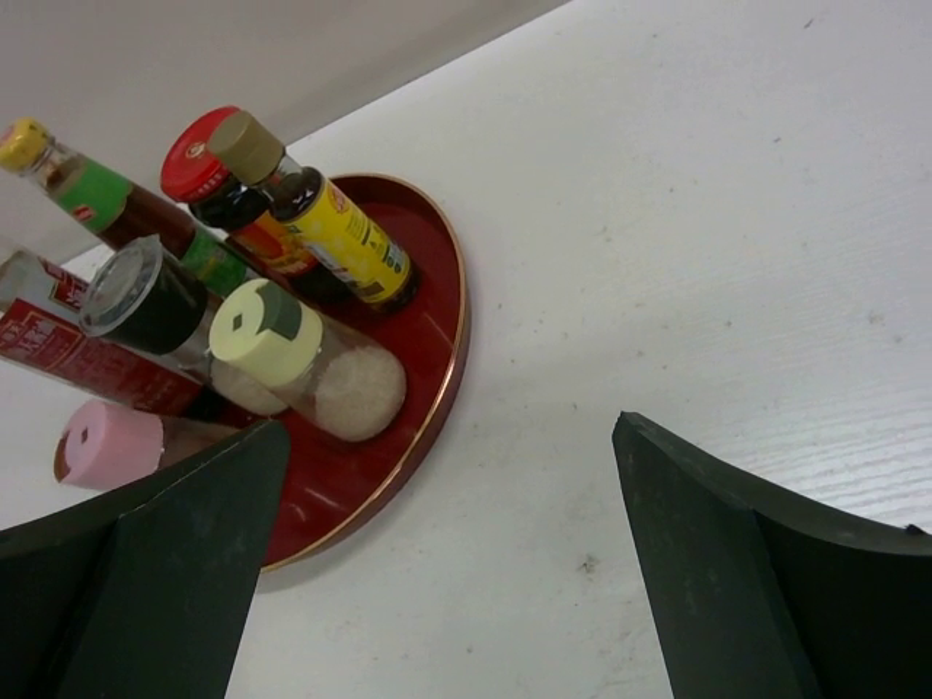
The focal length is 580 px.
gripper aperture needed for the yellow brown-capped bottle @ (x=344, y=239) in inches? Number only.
1.3
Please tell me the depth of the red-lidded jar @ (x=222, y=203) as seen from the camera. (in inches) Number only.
12.8
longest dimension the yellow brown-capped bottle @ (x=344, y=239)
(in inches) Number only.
5.9
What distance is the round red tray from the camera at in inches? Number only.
13.6
